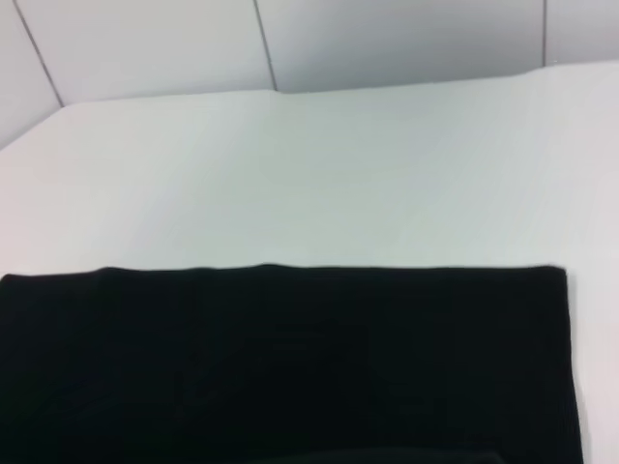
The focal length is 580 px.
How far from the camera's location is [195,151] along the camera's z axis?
0.77 meters

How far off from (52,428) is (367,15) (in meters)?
0.61

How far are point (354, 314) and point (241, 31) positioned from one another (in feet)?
1.76

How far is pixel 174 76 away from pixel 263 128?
0.709 ft

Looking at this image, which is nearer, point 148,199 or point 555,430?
point 555,430

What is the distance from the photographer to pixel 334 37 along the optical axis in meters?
0.80

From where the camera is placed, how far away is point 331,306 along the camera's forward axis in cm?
46.1

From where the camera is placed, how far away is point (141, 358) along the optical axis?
0.45 metres

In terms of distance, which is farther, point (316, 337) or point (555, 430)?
point (316, 337)

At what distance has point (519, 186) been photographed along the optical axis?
1.829 feet

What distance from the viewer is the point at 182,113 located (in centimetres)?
88.3

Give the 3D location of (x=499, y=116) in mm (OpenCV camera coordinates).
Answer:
(213, -136, 683)

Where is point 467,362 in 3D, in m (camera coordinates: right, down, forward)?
(0.101, 0.086, 0.391)

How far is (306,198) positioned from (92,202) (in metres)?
0.27

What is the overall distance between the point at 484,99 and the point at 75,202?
20.17 inches

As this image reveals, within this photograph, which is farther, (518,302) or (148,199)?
(148,199)

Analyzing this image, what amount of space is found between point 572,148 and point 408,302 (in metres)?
0.27

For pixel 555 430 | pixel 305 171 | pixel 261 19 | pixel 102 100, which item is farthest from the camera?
pixel 102 100

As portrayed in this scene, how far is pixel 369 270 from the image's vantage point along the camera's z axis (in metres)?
0.49

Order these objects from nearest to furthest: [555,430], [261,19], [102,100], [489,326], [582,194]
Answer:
[555,430] < [489,326] < [582,194] < [261,19] < [102,100]

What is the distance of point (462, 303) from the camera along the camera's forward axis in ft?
1.44

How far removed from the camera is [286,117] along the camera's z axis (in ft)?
2.62

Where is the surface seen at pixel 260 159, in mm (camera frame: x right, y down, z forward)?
(-66, -89, 709)
